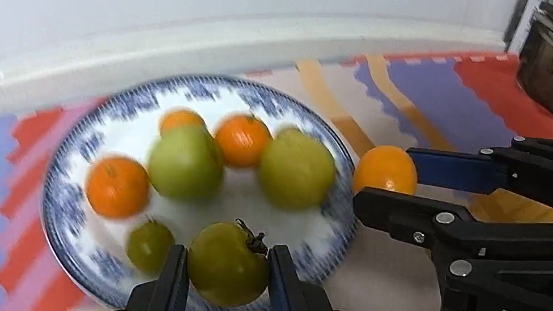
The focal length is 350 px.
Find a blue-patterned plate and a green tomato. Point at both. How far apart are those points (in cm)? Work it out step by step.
Blue-patterned plate: at (88, 243), depth ≈ 19.5 cm
Green tomato: at (148, 246), depth ≈ 18.2 cm
Offset across the image ≈ 4.1 cm
Depth offset = 19.5 − 18.2 = 1.3 cm
Distance = √(offset across the image² + depth offset²) = √(4.1² + 1.3²) = 4.3 cm
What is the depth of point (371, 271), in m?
0.199
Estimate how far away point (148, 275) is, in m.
0.185
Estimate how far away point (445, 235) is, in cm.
10.3
